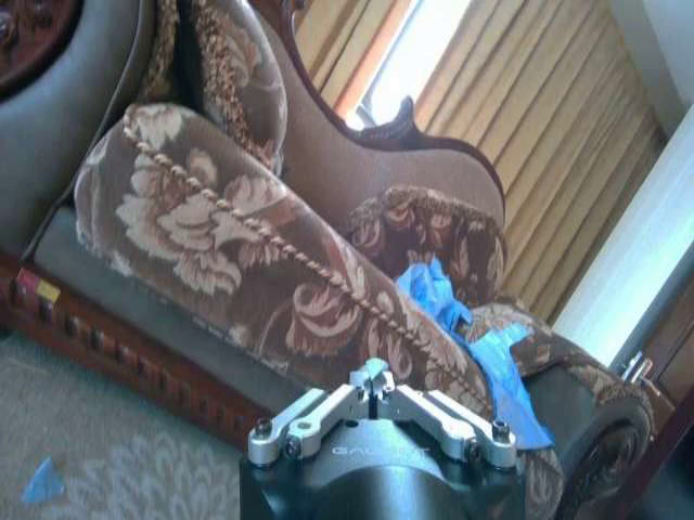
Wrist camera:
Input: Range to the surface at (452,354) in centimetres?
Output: 82
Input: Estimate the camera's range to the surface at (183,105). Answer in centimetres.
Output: 65
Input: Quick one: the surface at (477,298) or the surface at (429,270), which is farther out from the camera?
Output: surface at (477,298)
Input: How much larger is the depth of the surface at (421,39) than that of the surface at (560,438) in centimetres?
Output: 115
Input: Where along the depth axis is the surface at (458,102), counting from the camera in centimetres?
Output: 234
